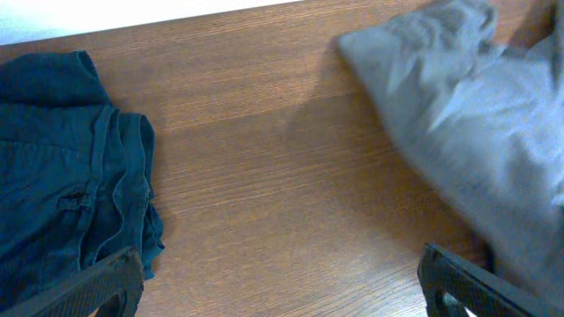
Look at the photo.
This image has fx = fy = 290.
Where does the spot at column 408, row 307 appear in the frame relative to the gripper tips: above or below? In the frame, the spot at column 408, row 307 is below the gripper tips.
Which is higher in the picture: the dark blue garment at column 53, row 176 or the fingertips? In the picture, the dark blue garment at column 53, row 176 appears higher than the fingertips.
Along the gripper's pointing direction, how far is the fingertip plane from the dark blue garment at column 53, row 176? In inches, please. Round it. Estimated 7 inches.
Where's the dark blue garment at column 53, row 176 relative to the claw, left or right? Pretty sure it's left.
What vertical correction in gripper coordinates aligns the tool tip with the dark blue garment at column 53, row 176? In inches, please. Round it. The gripper should go 3 inches down.
